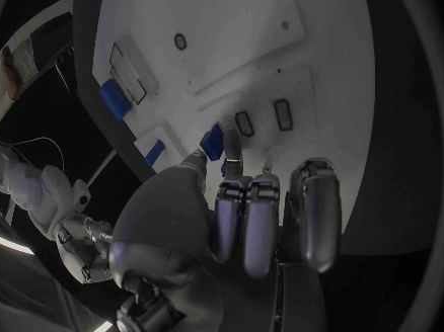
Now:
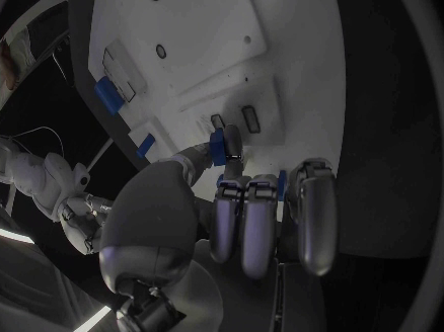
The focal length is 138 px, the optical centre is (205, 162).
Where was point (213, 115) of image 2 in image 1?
[238, 113]
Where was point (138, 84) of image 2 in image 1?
[150, 82]
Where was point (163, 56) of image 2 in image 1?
[183, 47]
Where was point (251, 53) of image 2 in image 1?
[287, 40]
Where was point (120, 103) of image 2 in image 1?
[126, 108]
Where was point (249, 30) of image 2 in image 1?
[287, 15]
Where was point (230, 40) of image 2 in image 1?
[265, 26]
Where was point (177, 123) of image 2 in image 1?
[192, 127]
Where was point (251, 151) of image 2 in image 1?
[279, 152]
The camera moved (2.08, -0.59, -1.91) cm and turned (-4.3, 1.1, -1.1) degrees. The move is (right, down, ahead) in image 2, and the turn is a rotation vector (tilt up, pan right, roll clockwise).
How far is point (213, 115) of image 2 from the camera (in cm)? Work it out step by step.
In image 1: (238, 113)
Lens distortion: too large to triangulate
Estimated depth ~ 13.8 cm
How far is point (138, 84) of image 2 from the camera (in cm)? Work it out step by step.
In image 1: (150, 82)
Lens distortion: too large to triangulate
Estimated depth ~ 16.5 cm
